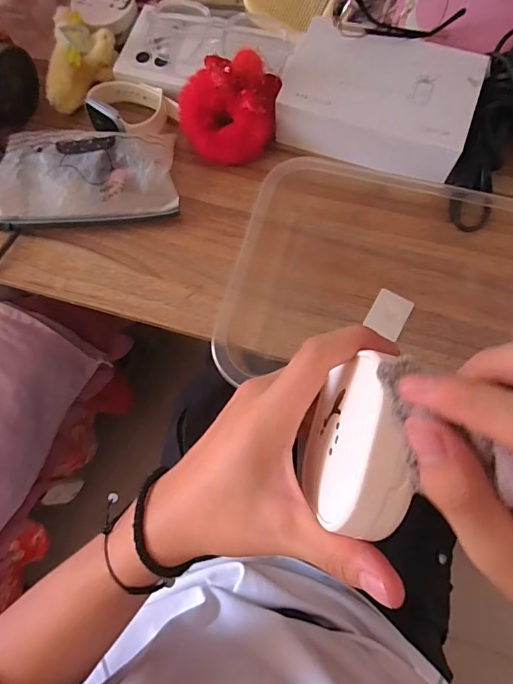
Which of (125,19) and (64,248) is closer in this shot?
(64,248)

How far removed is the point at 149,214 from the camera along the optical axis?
40.7 centimetres

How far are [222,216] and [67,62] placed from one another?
208mm

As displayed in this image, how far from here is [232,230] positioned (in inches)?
15.85

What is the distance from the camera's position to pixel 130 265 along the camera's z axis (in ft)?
1.295

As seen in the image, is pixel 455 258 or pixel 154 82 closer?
pixel 455 258

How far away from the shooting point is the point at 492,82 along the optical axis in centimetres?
39.8

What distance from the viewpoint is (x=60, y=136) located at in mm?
405

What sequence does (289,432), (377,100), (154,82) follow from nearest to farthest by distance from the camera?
1. (289,432)
2. (377,100)
3. (154,82)

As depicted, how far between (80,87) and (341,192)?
27.3 centimetres

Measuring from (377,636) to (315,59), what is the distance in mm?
526

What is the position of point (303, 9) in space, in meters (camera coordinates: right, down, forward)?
(0.047, -0.329, 0.437)

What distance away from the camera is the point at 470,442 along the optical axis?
15.7 cm

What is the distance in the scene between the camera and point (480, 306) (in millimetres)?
363

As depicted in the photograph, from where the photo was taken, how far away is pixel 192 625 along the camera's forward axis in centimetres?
36.5

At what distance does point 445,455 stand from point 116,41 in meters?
0.490

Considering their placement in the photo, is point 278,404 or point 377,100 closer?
point 278,404

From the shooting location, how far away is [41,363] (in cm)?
63.6

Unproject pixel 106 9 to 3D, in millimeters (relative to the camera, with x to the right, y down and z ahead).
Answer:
(-151, -334, 446)

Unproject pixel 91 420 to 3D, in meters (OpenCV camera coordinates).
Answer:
(-0.342, 0.162, 0.919)

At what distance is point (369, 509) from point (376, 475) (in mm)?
14

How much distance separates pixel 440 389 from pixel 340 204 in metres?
0.279

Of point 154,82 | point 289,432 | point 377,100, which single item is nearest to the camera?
point 289,432
